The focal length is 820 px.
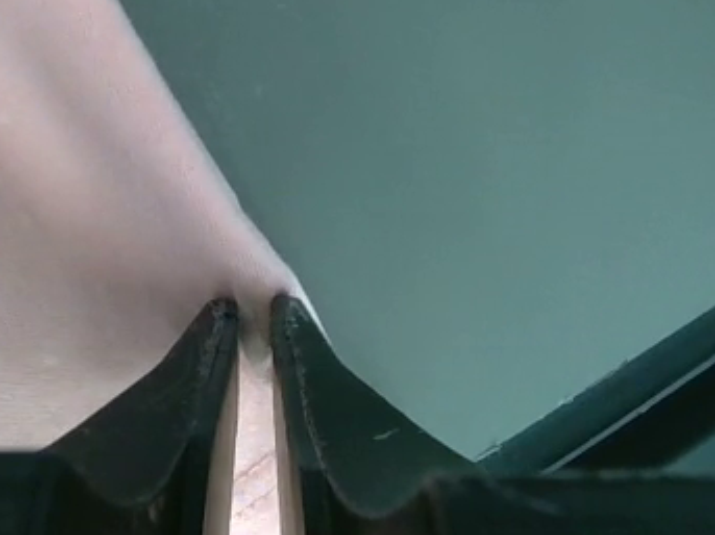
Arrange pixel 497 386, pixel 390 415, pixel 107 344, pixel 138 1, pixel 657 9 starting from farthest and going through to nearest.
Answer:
pixel 497 386 → pixel 657 9 → pixel 107 344 → pixel 138 1 → pixel 390 415

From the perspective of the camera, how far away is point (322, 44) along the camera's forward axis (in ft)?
0.448

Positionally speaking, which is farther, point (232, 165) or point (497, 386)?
point (497, 386)

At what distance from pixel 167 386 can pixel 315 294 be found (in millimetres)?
61

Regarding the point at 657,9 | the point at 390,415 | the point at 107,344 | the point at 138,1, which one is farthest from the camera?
the point at 657,9

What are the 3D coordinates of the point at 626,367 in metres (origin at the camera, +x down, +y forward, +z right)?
(0.024, 0.208, 0.064)

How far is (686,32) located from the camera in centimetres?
17.3

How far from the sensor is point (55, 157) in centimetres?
12.2

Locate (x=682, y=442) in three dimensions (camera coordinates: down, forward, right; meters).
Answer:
(0.046, 0.229, 0.084)

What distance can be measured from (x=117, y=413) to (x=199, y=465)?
16 mm

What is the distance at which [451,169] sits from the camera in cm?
16.0

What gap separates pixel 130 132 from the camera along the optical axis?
12.6cm

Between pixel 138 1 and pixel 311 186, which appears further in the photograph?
pixel 311 186

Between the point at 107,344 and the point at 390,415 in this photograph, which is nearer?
the point at 390,415

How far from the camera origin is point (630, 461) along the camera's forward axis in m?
0.223

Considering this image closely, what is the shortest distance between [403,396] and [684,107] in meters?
0.086

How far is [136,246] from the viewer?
13.4 cm

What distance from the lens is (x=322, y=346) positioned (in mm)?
118

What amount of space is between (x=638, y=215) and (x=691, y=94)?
28 mm

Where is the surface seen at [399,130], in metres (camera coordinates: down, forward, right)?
(-0.025, 0.151, 0.007)

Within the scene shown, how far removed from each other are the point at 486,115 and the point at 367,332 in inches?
1.90

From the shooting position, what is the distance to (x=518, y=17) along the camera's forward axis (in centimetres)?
15.3
